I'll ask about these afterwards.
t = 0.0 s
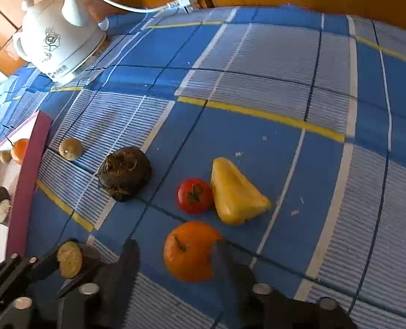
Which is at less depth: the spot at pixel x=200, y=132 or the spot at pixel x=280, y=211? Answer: spot at pixel x=280, y=211
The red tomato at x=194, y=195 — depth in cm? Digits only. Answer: 15.0
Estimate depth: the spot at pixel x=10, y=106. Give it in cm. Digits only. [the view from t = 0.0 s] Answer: 51.3
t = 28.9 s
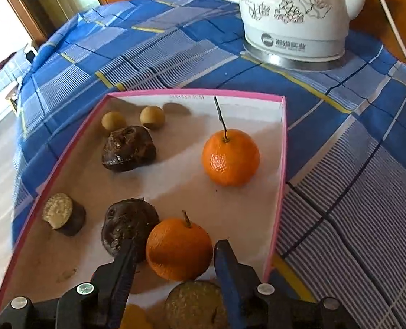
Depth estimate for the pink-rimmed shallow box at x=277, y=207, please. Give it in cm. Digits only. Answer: 12.9
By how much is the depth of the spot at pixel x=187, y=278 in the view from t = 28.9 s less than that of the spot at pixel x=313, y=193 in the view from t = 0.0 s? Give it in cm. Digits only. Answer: 3.5
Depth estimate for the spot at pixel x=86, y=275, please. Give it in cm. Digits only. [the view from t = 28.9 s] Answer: 14.4
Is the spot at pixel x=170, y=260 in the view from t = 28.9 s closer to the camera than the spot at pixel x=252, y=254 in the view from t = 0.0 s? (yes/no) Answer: yes
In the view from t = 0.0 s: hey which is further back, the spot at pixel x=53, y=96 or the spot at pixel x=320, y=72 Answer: spot at pixel x=53, y=96
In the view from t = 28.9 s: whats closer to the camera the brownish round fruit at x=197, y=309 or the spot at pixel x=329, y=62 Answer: brownish round fruit at x=197, y=309
